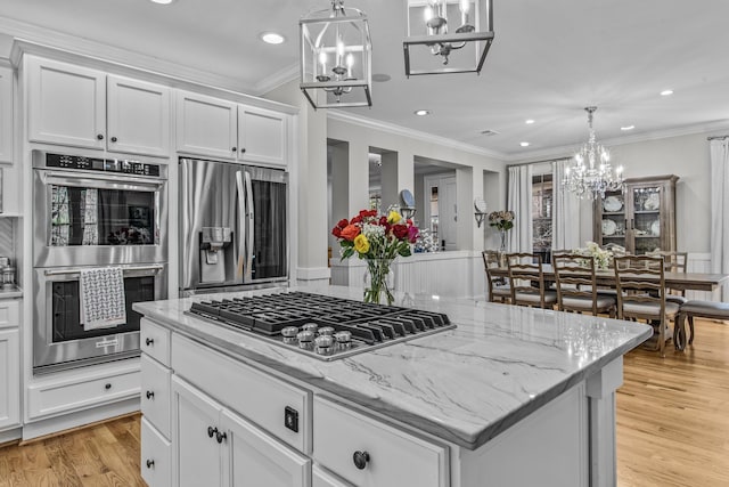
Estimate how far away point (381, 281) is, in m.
1.876
